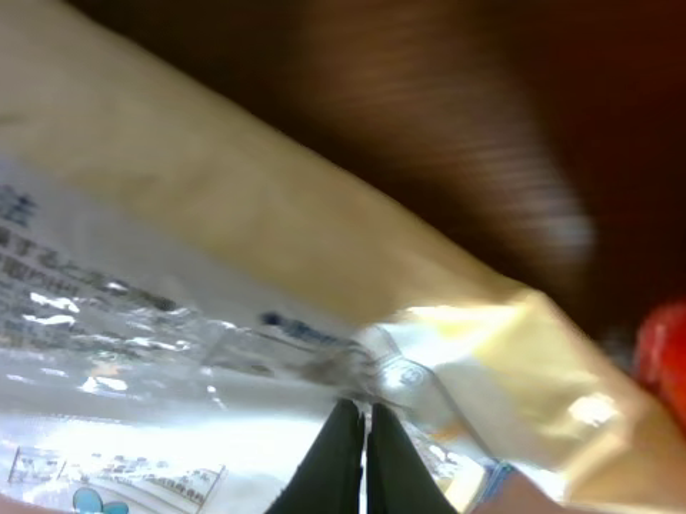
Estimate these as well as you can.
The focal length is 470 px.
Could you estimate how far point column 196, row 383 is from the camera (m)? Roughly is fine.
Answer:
approximately 0.12 meters
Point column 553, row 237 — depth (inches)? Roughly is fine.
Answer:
approximately 3 inches
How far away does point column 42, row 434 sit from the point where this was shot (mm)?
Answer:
approximately 139 millimeters
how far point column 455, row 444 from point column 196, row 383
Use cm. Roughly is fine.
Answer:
approximately 7 centimeters
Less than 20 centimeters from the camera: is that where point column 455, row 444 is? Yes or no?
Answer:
yes
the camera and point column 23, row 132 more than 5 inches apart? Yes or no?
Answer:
no
